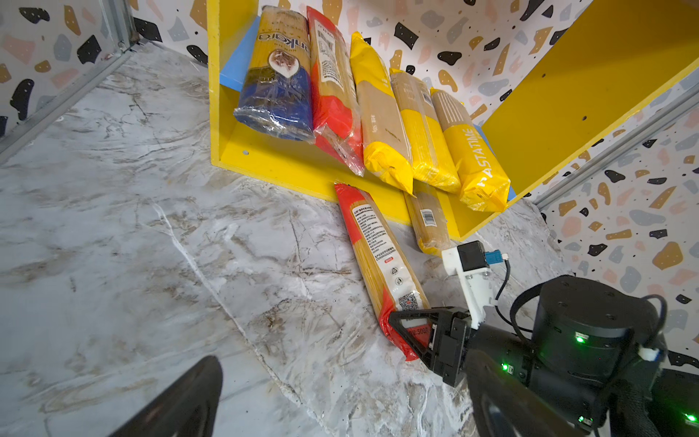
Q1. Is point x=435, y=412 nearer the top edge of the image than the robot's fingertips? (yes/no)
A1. No.

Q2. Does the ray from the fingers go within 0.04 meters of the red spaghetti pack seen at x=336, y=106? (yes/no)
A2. no

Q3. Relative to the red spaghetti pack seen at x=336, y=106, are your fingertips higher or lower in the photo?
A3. The fingertips are lower in the photo.

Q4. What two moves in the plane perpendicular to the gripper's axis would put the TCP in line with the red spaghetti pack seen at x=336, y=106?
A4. The sideways and vertical offset from the gripper's axis to the red spaghetti pack seen at x=336, y=106 is 0.006 meters left and 0.081 meters up.

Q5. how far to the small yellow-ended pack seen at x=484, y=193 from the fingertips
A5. From the fingertips, the distance to the small yellow-ended pack seen at x=484, y=193 comes to 0.317 meters.

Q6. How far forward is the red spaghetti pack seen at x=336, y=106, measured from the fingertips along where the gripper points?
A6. The axial distance from the jaws to the red spaghetti pack seen at x=336, y=106 is 0.236 meters.

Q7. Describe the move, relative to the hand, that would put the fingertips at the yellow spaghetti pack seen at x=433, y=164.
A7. Along the gripper's own axes, the yellow spaghetti pack seen at x=433, y=164 is offset from the fingertips by 0.122 meters right, 0.015 meters up and 0.263 meters forward.

